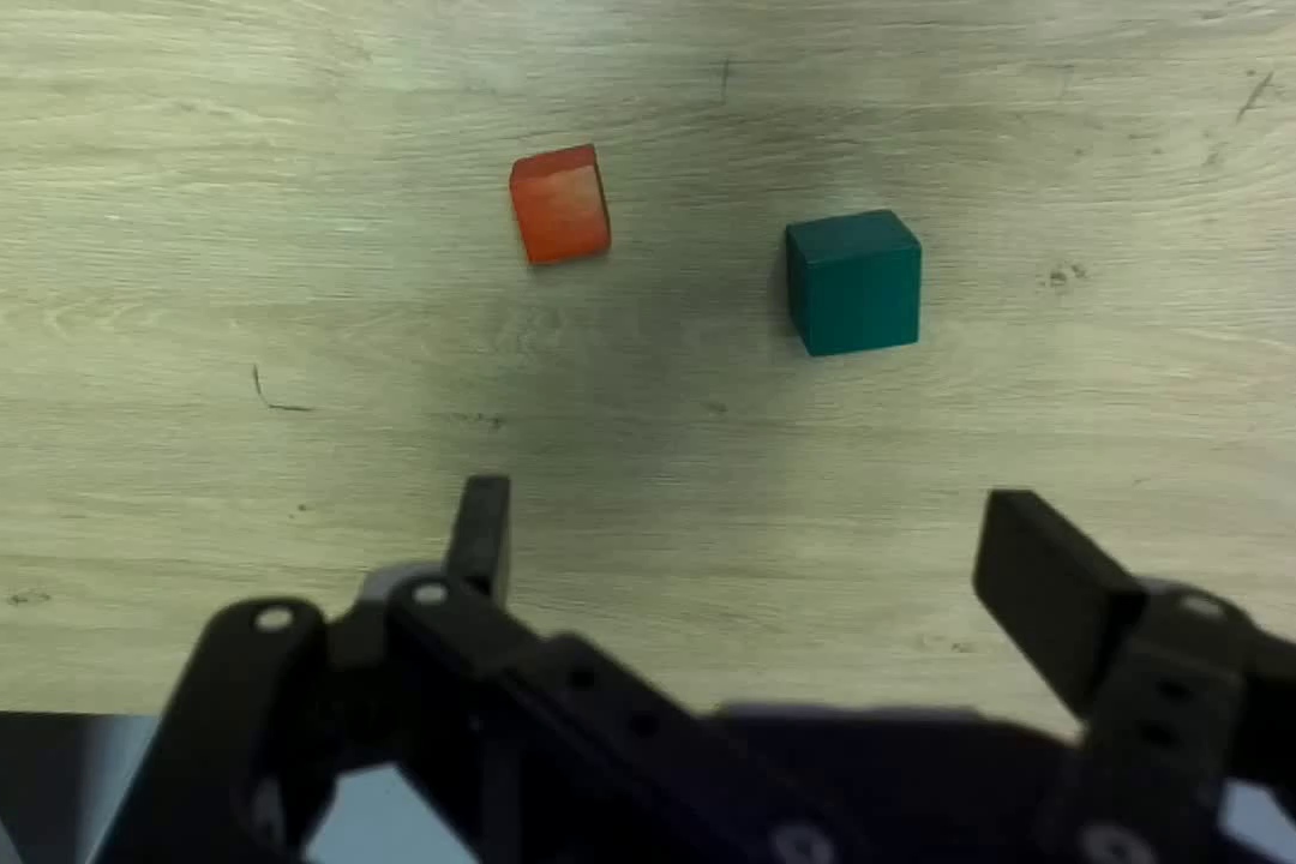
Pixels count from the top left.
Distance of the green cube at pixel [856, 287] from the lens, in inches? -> 15.3 in.
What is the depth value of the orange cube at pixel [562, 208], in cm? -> 40.3 cm.
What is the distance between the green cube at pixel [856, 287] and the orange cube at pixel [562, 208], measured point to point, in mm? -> 136 mm.
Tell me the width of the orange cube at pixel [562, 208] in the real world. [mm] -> 42 mm.
